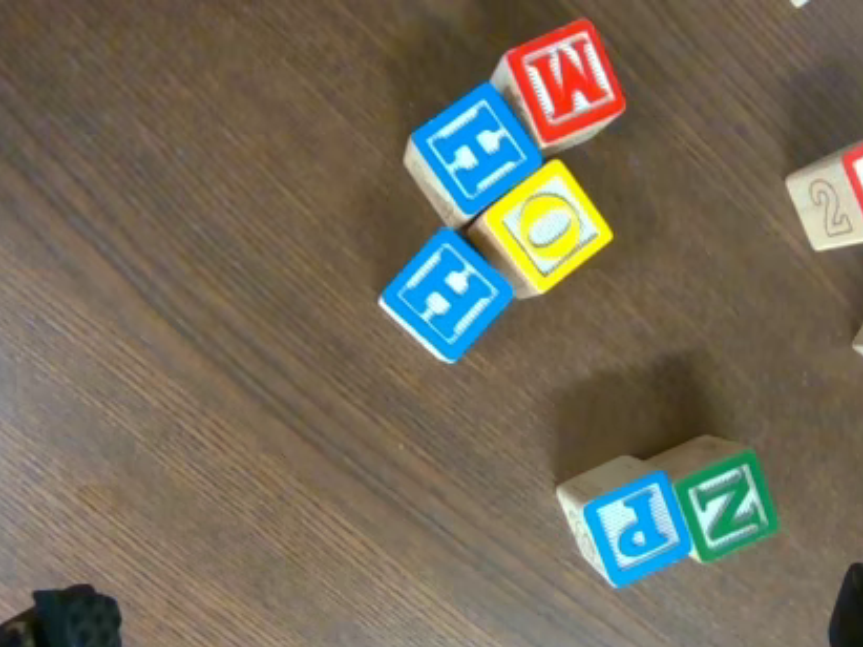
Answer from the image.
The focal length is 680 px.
1. From the viewpoint of someone looking back toward the camera, is the blue block at <637, 526> on their right or left?
[A] right [B] left
B
2. To increase the gap between the blue block at <637, 526> and the blue-faced cube at <446, 297> by moving only the blue block at <637, 526>, do I sweep it right or left in the image?
[A] left [B] right
B
3. Would a line sliding down from the top of the photo reach the blue-faced cube at <446, 297> before the blue block at <637, 526>?
[A] yes [B] no
A
4. Moving your eyes downward from the top of the picture, which do you hit first: the blue-faced cube at <446, 297> or the blue block at <637, 526>?
[A] the blue-faced cube [B] the blue block
A
